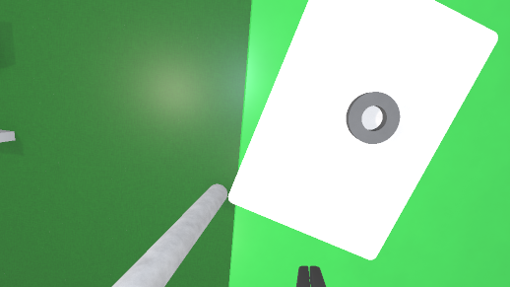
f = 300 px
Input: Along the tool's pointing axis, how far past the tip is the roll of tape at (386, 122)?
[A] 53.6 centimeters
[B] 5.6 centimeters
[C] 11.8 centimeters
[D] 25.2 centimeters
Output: [D] 25.2 centimeters
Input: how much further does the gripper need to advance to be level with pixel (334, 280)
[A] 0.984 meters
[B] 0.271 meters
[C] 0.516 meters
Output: [B] 0.271 meters
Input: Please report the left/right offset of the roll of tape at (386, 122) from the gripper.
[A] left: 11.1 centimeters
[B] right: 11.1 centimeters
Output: [B] right: 11.1 centimeters
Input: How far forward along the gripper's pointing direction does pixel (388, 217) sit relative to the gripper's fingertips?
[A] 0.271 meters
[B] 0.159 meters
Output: [A] 0.271 meters
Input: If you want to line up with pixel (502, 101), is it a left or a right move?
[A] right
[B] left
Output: [A] right
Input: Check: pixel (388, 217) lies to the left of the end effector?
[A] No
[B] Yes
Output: [A] No
